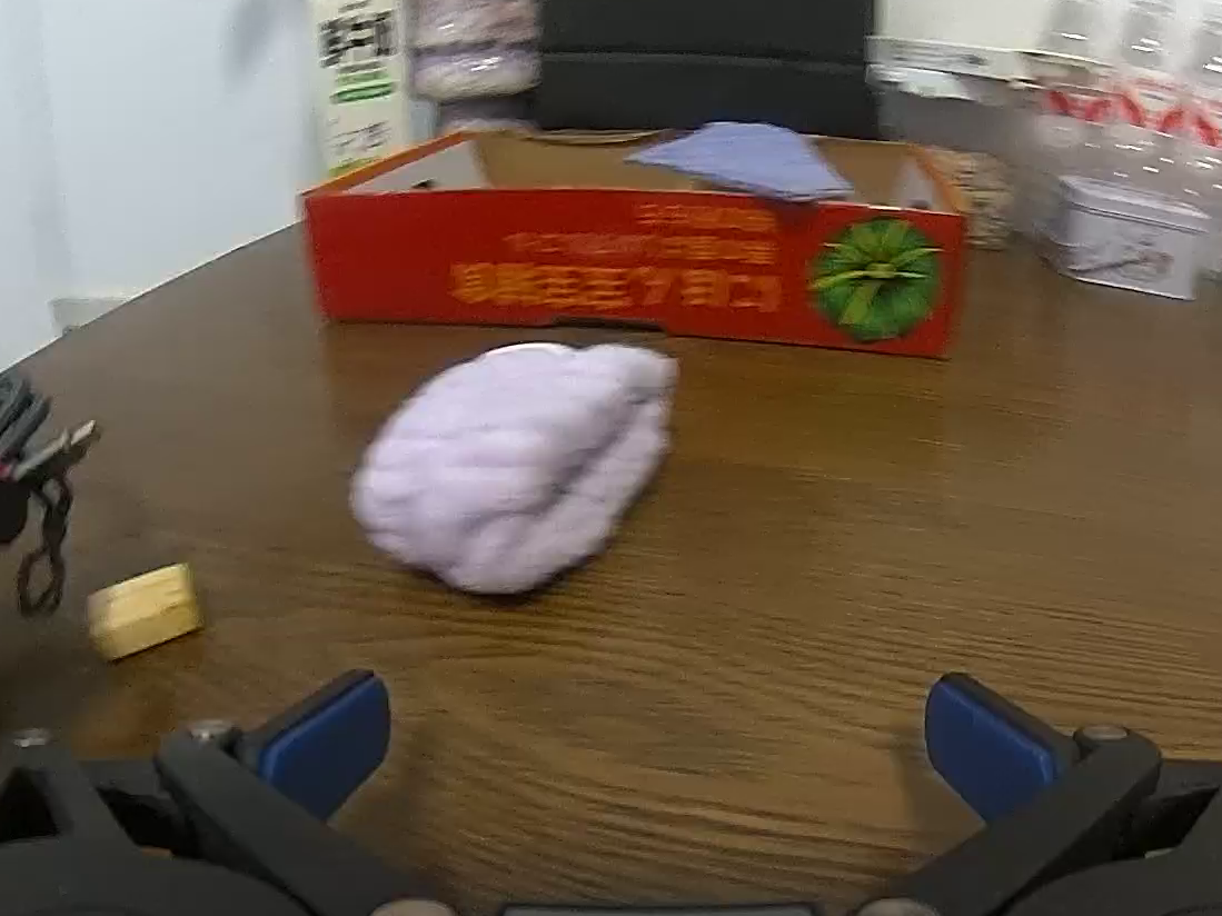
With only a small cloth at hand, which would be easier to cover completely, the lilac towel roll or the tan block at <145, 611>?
the tan block
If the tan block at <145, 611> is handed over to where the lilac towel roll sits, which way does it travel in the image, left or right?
right
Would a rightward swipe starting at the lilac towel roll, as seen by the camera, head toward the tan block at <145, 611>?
no
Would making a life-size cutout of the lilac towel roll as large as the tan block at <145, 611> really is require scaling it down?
yes
